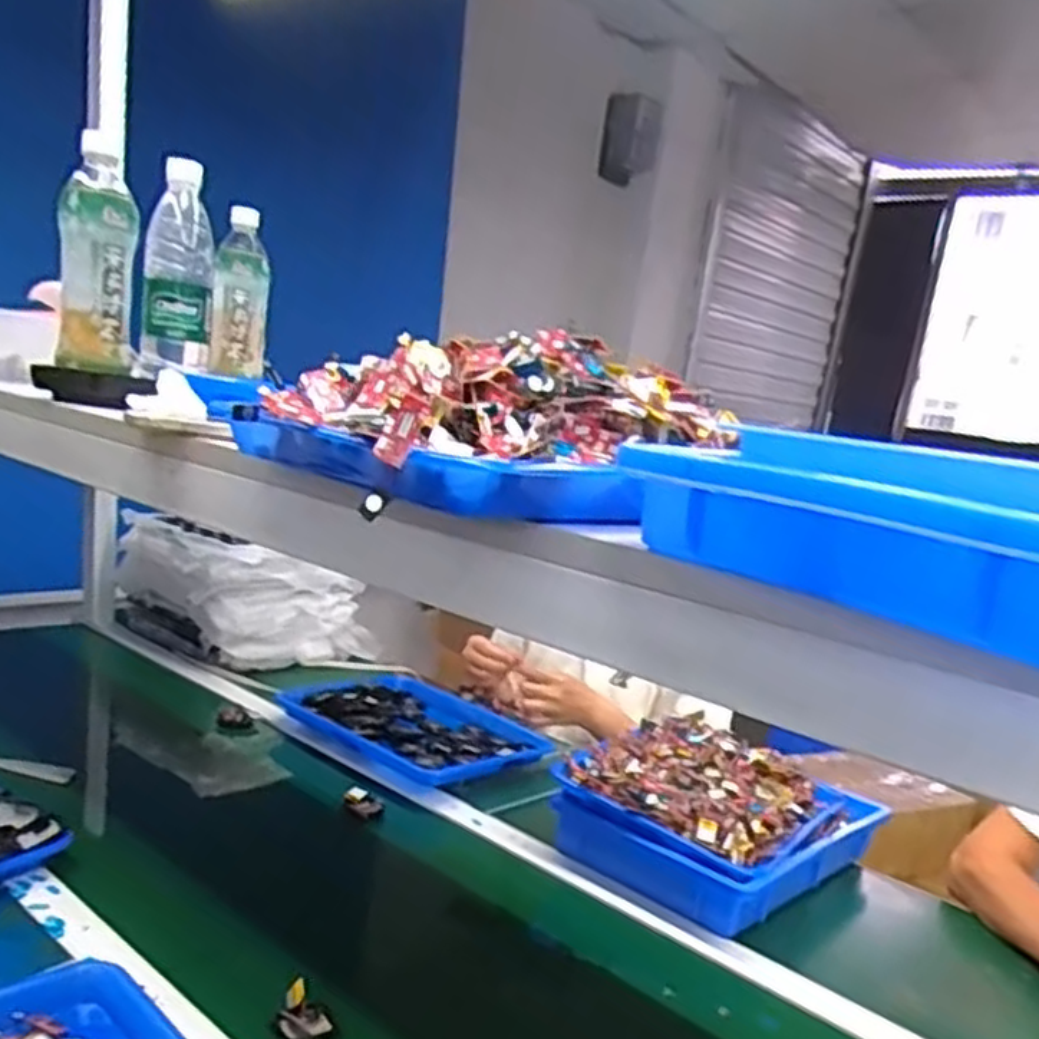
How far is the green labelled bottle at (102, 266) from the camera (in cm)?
82.6
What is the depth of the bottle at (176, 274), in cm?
92.0
